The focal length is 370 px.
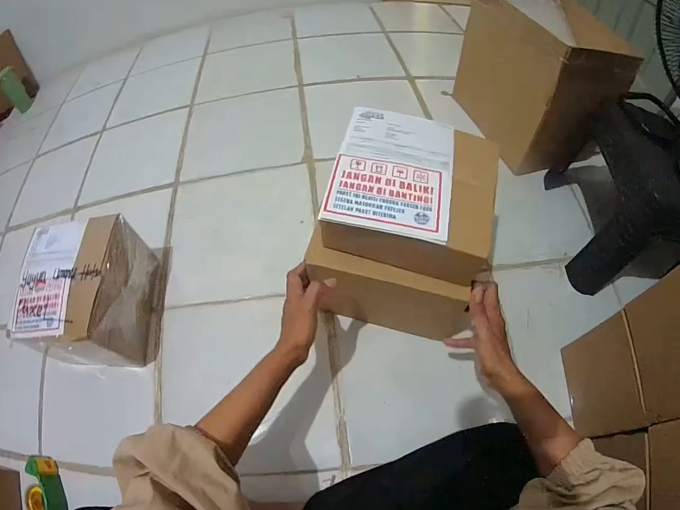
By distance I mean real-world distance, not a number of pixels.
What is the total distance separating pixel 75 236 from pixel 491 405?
773mm

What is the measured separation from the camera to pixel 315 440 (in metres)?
0.520

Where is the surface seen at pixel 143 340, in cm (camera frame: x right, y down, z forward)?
(-35.1, 14.8, 58.0)

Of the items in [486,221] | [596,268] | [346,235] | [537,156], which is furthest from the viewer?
[537,156]

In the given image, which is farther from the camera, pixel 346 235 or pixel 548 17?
pixel 548 17

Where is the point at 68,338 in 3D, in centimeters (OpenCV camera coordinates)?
(-40.3, 11.6, 43.0)

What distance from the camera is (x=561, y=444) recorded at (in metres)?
0.301

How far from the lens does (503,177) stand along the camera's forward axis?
761 millimetres

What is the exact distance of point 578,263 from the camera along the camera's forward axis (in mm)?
613

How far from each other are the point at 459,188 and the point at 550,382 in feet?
1.319

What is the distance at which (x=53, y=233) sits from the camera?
520 millimetres

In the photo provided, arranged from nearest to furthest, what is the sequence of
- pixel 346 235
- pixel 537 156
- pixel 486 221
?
pixel 486 221, pixel 346 235, pixel 537 156

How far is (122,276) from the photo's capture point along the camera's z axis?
528 mm

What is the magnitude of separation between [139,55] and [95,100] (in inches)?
11.42

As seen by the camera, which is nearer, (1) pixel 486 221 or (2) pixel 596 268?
(1) pixel 486 221

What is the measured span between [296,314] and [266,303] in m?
0.209

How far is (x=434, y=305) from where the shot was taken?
510 mm

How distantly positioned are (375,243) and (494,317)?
17.1cm

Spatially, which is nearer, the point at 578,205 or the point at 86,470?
the point at 86,470

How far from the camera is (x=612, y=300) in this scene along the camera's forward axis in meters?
0.583

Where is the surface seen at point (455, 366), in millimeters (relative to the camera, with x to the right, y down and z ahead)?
(197, 186, 582)

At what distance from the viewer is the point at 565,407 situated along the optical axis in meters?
0.535

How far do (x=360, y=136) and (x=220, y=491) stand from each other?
0.445 m
